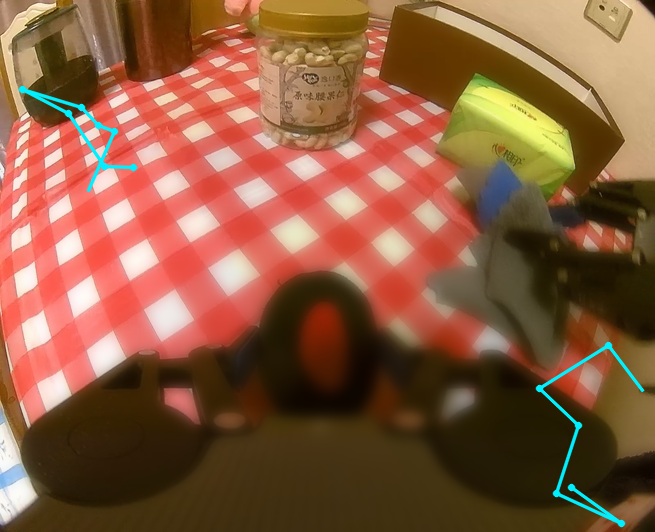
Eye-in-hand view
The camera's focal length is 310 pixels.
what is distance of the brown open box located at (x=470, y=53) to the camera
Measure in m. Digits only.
0.271
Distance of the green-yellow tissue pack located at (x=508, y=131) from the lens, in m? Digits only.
0.221
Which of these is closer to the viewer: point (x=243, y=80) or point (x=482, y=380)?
point (x=482, y=380)
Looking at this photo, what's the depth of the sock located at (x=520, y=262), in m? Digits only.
0.188
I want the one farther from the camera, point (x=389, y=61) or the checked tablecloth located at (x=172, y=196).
point (x=389, y=61)
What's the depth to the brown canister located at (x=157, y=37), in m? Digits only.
0.290
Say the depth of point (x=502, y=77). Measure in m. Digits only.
0.270
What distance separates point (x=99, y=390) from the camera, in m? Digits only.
0.061
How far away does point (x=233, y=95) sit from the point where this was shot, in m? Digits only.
0.318
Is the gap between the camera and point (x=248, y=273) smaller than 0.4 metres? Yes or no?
Yes
